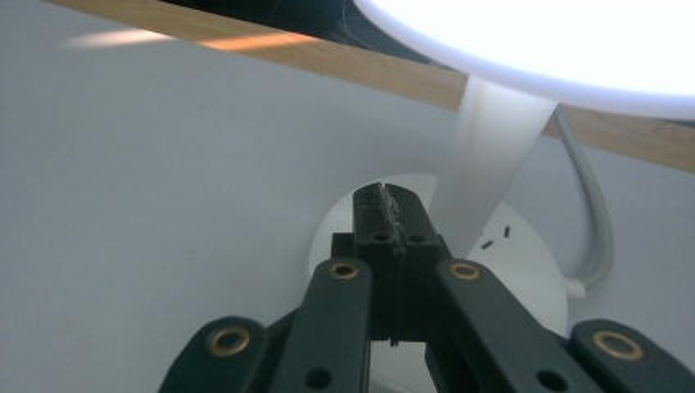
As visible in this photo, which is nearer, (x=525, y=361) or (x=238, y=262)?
(x=525, y=361)

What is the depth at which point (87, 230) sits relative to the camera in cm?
19.8

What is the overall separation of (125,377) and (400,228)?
0.146m

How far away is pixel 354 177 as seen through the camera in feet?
0.767

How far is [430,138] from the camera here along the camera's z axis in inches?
10.34

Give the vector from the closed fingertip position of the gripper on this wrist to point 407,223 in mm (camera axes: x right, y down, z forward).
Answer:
(6, 0, -26)

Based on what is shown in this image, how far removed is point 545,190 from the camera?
0.235 meters

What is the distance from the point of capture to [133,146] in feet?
0.792

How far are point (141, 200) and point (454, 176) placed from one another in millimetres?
187

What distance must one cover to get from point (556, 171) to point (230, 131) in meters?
0.233

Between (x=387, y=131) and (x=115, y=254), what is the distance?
0.619 ft

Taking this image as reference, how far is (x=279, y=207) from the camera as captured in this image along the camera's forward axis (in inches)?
8.48

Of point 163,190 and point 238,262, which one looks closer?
point 238,262

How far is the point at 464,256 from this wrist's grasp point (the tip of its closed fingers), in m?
0.043

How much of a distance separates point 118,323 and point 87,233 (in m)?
0.062

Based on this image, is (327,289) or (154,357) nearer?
(327,289)

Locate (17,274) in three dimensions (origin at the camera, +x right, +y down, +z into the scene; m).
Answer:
(-0.167, 0.040, 0.179)

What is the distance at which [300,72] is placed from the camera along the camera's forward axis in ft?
1.009

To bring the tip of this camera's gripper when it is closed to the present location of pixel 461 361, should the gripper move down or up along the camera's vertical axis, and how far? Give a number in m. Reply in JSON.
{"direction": "down", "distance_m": 0.023}

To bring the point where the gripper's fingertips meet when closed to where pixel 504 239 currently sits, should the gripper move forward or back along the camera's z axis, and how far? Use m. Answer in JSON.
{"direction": "forward", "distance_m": 0.058}

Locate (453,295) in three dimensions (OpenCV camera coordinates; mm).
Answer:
(19, 18, 65)

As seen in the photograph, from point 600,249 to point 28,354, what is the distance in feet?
0.937

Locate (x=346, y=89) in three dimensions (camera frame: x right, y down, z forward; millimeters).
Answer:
(0, -89, 296)

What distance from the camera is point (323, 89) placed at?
0.965ft

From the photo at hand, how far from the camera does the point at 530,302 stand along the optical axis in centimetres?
15.1

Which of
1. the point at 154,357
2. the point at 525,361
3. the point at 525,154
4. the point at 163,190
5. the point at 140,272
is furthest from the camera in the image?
the point at 163,190

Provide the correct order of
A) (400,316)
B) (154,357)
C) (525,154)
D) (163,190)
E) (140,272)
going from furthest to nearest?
(163,190)
(140,272)
(154,357)
(525,154)
(400,316)
